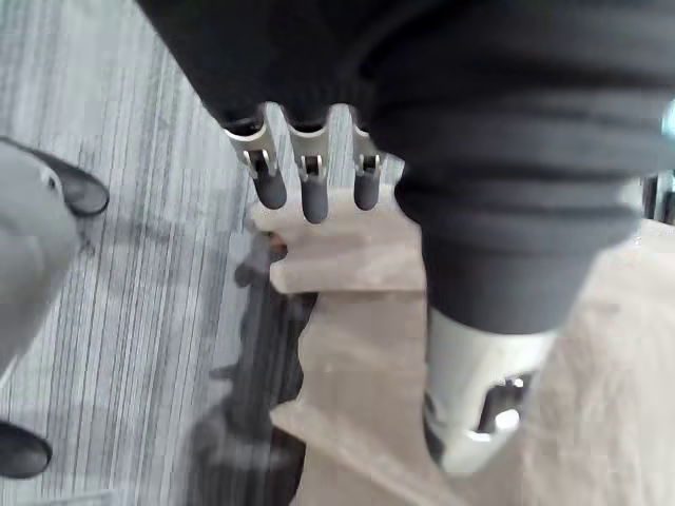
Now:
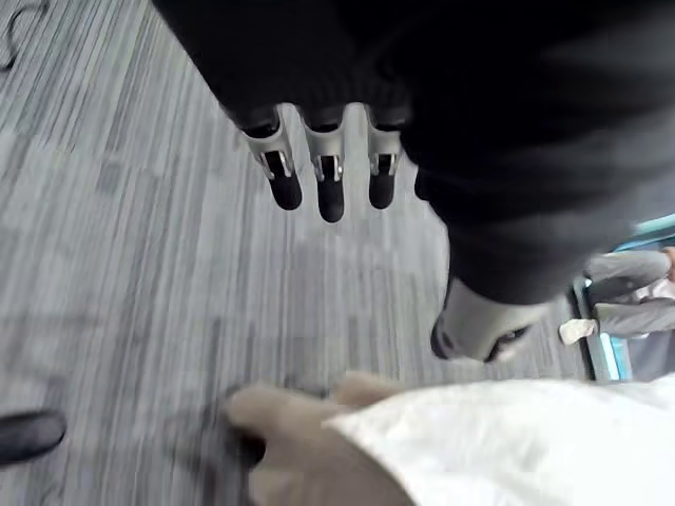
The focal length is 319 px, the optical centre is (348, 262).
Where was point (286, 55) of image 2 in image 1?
on the gripper
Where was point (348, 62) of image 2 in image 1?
on the gripper
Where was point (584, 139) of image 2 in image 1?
on the gripper
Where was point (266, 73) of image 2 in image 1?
on the gripper
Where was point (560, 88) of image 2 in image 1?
on the gripper
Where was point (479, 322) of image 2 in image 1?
on the gripper
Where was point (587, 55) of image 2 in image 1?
on the gripper
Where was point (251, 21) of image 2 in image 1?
on the gripper
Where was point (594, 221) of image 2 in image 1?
on the gripper
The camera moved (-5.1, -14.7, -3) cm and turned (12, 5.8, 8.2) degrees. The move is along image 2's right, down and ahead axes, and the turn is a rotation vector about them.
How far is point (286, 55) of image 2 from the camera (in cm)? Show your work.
In image 1: it moves with the camera, so can't triangulate
Depth ≈ 5.8 cm
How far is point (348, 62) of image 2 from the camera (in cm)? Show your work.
In image 1: it moves with the camera, so can't triangulate
Depth ≈ 5.5 cm
